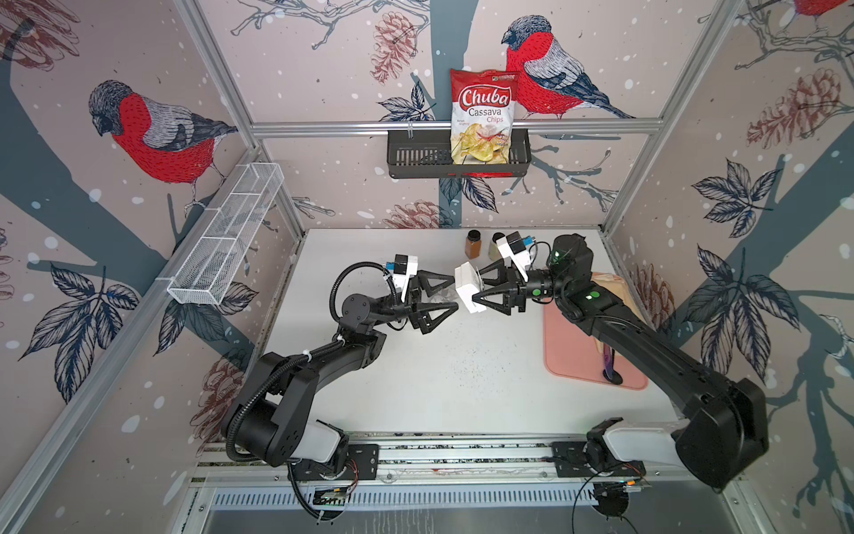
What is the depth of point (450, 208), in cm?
120.7
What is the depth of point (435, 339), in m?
0.960
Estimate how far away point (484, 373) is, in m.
0.885
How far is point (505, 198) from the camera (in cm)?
117.7
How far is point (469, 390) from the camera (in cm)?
85.9
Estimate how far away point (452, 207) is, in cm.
120.5
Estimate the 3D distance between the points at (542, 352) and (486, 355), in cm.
15.8
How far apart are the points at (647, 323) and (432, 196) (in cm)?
82.1
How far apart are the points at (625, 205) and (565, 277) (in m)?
0.742
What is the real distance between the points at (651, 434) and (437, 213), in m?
0.899
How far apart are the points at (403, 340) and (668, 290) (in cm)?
79.4
